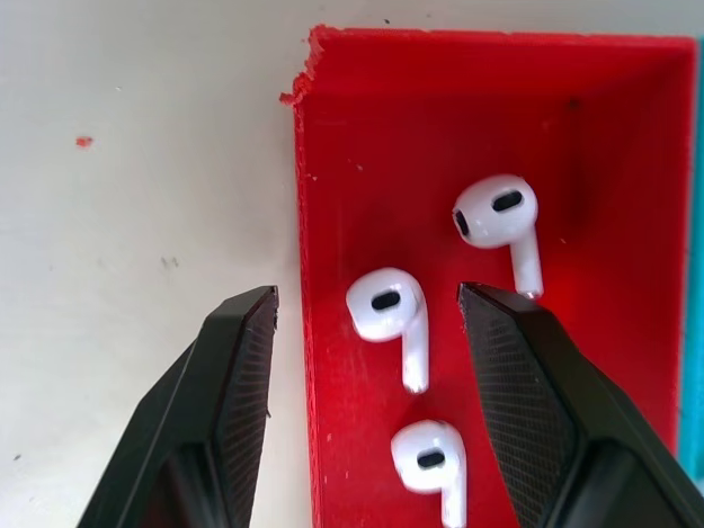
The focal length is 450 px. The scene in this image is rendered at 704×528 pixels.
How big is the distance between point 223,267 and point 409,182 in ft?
0.174

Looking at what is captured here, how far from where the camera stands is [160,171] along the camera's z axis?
11.3 cm

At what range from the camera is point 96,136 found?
0.111 metres

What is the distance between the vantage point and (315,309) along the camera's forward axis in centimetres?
11.6

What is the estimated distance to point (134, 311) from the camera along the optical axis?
11.6 centimetres

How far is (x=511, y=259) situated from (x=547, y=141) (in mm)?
33

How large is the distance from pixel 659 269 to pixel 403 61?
0.070 metres

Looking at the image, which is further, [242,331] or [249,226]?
[249,226]

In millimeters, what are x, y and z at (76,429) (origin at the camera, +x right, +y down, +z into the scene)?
(-73, 44, 117)

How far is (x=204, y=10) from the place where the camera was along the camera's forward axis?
0.358 feet

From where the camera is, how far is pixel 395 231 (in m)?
0.116

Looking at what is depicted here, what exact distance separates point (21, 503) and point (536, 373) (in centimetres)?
13.3

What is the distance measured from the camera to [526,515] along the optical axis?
0.072 meters

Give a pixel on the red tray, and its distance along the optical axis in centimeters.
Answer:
(331,161), 11.1 centimeters

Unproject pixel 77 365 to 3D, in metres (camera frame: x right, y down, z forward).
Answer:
(-0.072, 0.027, 0.116)

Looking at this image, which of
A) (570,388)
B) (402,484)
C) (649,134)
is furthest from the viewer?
(402,484)

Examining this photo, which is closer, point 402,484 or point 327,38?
point 327,38

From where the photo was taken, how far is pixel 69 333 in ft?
0.376
